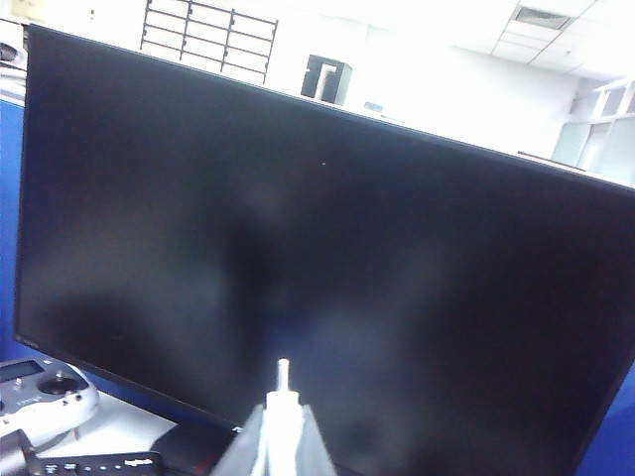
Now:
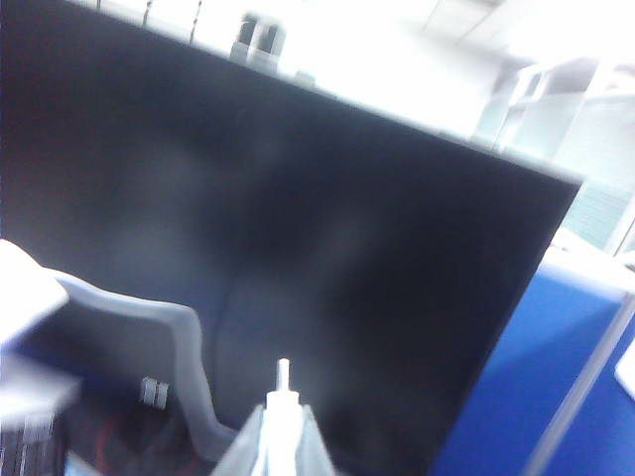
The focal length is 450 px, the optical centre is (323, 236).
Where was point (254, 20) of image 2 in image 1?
[320, 61]
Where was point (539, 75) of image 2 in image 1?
[622, 89]
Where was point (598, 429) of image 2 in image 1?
out of view
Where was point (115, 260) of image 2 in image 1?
[200, 300]
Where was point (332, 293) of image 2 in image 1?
[416, 329]
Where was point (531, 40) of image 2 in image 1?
[608, 54]
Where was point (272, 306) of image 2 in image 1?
[353, 345]
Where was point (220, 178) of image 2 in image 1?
[297, 216]
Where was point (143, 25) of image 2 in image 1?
[220, 73]
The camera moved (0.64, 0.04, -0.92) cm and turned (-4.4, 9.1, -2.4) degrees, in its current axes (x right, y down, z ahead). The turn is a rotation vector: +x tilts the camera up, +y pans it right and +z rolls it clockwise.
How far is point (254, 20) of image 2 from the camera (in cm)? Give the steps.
Same point in image 1: (320, 61)
Lens distortion: small
Without the rotation = (320, 61) rotated by (4.4, -9.1, 2.4) degrees = (255, 16)
Disparity in y = 16 - 20 = -4 px, too small to triangulate
Depth ~ 444.1 cm
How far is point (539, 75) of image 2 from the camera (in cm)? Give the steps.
Same point in image 1: (622, 89)
Lens distortion: small
Without the rotation = (622, 89) rotated by (4.4, -9.1, 2.4) degrees = (540, 75)
Disparity in x = 540 - 539 = 1 px, too small to triangulate
Depth ~ 431.7 cm
